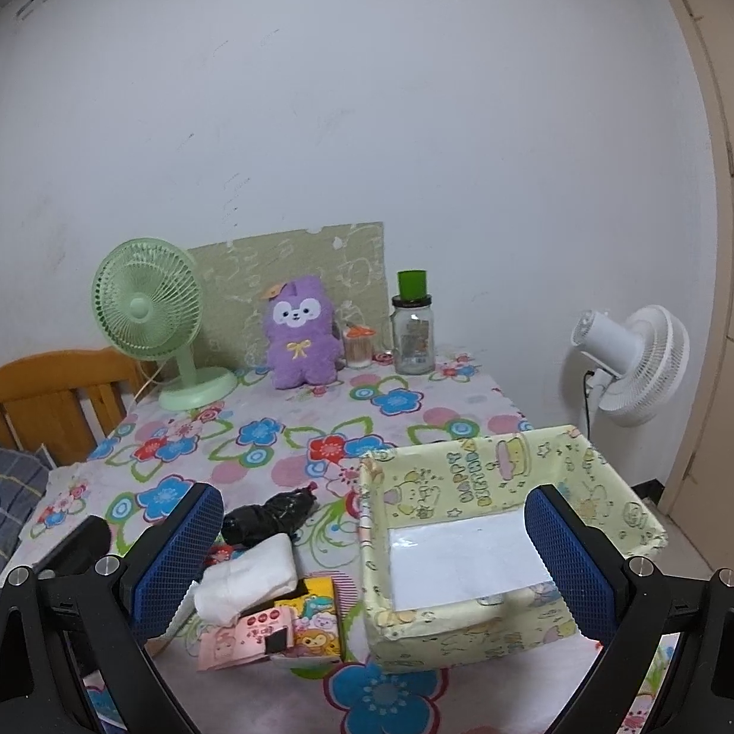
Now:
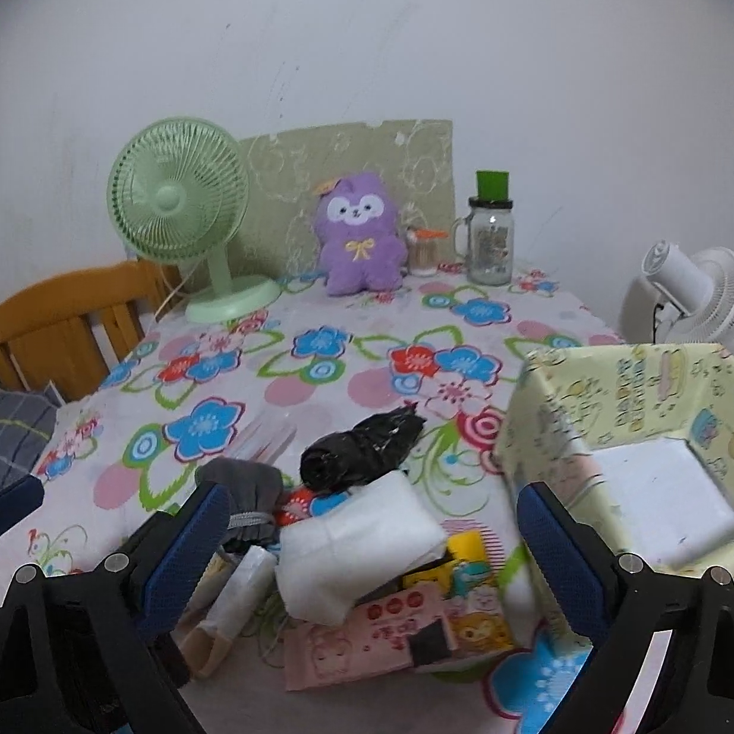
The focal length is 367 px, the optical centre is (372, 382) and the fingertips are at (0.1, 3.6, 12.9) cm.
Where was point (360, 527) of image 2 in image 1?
[243, 567]
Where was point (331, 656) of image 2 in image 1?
[223, 647]
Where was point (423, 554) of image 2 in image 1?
[278, 585]
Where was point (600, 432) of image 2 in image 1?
[447, 508]
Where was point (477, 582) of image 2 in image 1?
[320, 609]
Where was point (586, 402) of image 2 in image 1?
[424, 486]
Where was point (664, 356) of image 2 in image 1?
[499, 445]
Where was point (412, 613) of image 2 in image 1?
[271, 622]
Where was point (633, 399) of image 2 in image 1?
[472, 481]
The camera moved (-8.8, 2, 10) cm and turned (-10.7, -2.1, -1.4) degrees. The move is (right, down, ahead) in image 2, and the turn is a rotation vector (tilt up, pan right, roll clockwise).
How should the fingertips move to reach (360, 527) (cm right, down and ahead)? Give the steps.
In image 1: (243, 567)
Lens distortion: too large to triangulate
Depth ≈ 18.0 cm
Right of the camera ≈ -0.6 cm
Down from the camera ≈ 7.5 cm
Offset = (right, down, depth) - fingertips = (-0.6, 7.5, 18.0) - (0.1, 3.6, 12.9) = (-0.7, 3.9, 5.1) cm
Between the fingers? no
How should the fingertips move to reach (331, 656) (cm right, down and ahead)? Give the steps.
In image 1: (223, 647)
Lens distortion: too large to triangulate
Depth ≈ 14.5 cm
Right of the camera ≈ -2.1 cm
Down from the camera ≈ 13.7 cm
Offset = (right, down, depth) - fingertips = (-2.1, 13.7, 14.5) - (0.1, 3.6, 12.9) = (-2.2, 10.1, 1.6) cm
Between the fingers? no
